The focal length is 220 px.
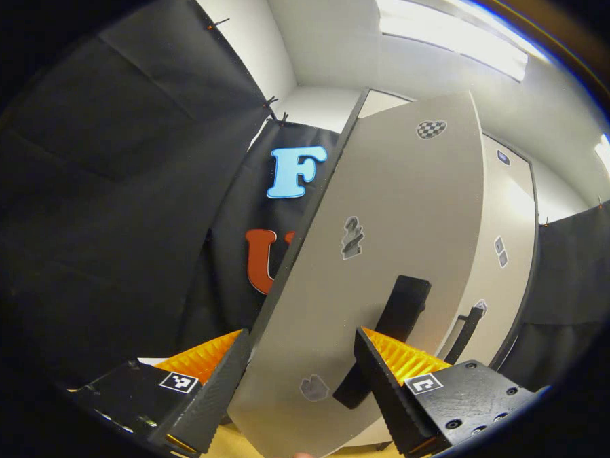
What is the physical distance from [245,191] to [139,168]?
21.52 inches

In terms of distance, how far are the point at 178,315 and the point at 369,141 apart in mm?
1035

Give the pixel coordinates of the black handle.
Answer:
(408,307)

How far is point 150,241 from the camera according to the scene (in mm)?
672

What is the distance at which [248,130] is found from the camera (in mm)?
1030

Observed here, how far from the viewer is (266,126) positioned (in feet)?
3.823

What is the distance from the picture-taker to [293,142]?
113.0cm

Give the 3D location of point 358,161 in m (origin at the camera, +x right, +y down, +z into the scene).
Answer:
(0.083, -0.121, 0.322)

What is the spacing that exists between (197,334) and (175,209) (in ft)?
2.178

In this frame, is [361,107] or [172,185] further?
[172,185]

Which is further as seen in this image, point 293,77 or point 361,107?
point 293,77

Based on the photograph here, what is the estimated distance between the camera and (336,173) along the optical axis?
0.359 m

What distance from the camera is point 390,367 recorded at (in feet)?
0.278

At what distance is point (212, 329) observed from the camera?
2.895 ft

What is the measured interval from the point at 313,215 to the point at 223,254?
2.417 ft

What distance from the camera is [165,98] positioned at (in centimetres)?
51.0

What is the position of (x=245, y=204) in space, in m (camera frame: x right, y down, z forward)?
(-0.283, -0.136, 1.021)

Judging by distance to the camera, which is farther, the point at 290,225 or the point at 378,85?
the point at 378,85
